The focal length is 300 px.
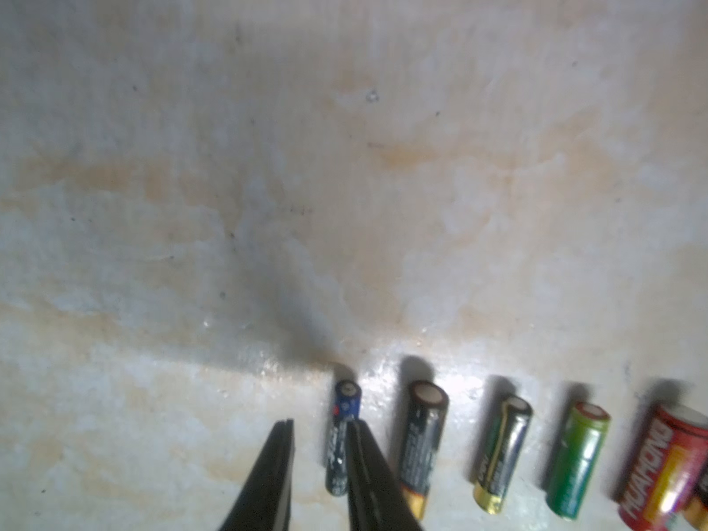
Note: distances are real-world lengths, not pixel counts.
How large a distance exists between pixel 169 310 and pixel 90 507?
0.101 meters

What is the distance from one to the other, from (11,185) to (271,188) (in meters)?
0.086

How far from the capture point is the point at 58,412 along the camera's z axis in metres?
0.108

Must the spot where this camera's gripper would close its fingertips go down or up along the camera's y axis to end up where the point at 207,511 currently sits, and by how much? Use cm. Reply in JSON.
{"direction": "down", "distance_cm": 4.9}

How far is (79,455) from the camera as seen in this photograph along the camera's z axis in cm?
11.3

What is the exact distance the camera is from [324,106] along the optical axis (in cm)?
8.8

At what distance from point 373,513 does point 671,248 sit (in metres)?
0.118

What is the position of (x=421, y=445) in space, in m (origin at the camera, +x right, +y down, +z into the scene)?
(0.022, 0.057, 0.103)

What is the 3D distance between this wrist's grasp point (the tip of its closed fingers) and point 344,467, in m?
0.025

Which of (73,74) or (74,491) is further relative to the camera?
(74,491)

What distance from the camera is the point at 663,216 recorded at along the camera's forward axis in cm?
10.2

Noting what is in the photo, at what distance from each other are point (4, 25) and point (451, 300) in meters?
0.158

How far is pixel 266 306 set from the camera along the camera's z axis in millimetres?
102

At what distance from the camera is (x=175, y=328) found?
0.102 m

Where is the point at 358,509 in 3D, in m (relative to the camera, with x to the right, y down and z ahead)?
(0.001, 0.059, 0.077)

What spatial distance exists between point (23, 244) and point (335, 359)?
0.115 metres

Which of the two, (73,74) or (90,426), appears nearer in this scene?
(73,74)

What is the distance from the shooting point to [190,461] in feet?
0.382

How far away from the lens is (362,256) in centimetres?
10.0

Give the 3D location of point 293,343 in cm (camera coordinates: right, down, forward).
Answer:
(-2.2, 2.6, 10.6)

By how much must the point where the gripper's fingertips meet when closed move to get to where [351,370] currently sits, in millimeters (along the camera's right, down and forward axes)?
(7, -14, 15)

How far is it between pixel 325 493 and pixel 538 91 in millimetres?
154

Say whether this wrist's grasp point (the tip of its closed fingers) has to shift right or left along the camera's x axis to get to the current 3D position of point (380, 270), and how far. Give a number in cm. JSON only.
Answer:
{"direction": "right", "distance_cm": 1.7}

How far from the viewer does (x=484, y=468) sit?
0.117 m
